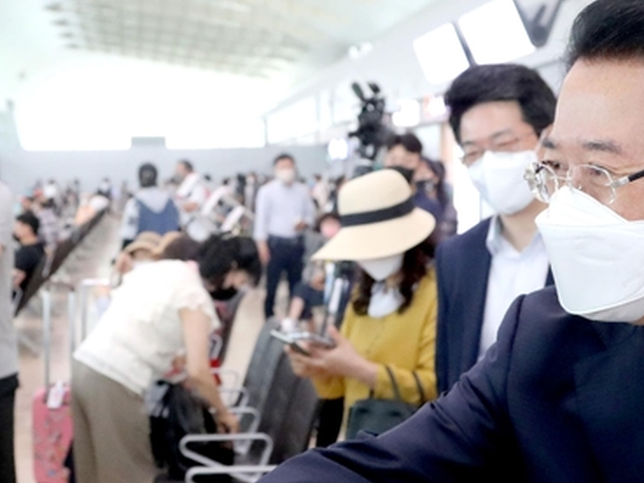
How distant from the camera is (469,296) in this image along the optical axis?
287 centimetres

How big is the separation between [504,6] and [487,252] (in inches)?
330

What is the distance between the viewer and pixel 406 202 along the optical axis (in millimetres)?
3620

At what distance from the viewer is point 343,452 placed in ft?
5.39

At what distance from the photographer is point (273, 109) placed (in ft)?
167

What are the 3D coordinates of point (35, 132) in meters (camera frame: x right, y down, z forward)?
(-13.76, -5.24, 58.23)

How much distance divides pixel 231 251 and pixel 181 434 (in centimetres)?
86

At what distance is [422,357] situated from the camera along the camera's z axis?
348cm

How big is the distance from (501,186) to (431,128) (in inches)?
593

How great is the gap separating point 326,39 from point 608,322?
33.3 meters

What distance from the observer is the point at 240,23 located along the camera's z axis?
38.1m

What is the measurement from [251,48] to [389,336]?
4227 cm

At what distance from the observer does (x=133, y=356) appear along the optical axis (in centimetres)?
459

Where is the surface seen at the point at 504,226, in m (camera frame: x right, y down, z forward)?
(0.43, -0.03, 2.94)

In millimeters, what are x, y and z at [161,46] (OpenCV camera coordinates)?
(-6844, -8225, 52240)

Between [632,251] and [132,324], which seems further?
[132,324]

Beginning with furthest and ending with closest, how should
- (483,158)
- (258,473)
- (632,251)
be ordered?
(258,473), (483,158), (632,251)

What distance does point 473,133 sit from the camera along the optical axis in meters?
3.05

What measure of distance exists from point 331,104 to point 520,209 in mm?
27679

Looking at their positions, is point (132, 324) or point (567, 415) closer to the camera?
point (567, 415)

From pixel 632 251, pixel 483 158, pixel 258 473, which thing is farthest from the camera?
pixel 258 473

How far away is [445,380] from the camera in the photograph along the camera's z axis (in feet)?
9.66
